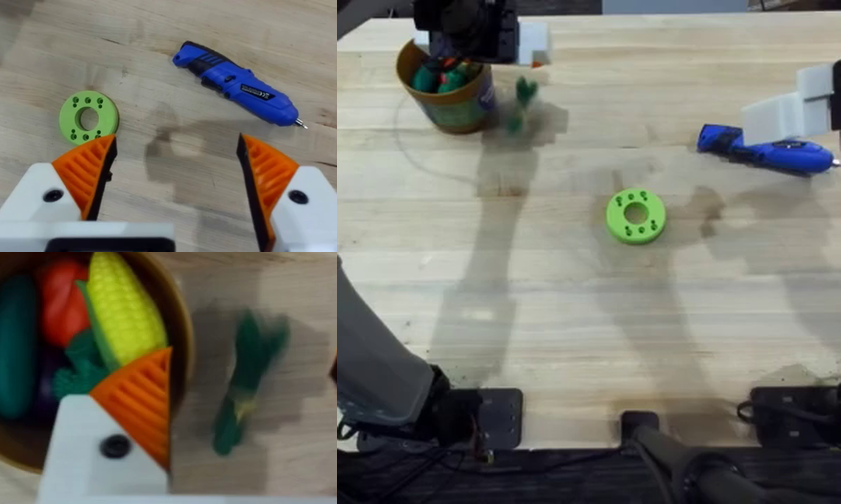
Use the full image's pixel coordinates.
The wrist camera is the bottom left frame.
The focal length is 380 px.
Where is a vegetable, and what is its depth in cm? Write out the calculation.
Position in the image: (245, 383)
Edge pixels: (234, 447), (265, 321)
Apparent size = √((265 − 234)² + (447 − 321)²) = 130 px
Physical size ≈ 9.8 cm
Distance from the camera = focal length × physical size ÷ apparent size = 380 × 9.8 ÷ 130 = 28.6 cm
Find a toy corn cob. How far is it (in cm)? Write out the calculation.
Position in the image: (123, 305)
Edge pixels: (89, 315), (146, 291)
Apparent size = √((146 − 89)² + (315 − 291)²) = 62 px
Physical size ≈ 3.2 cm
Distance from the camera = focal length × physical size ÷ apparent size = 380 × 3.2 ÷ 62 = 19.6 cm
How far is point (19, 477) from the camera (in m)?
0.297
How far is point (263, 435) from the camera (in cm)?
29.6
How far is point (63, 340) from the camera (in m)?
0.222
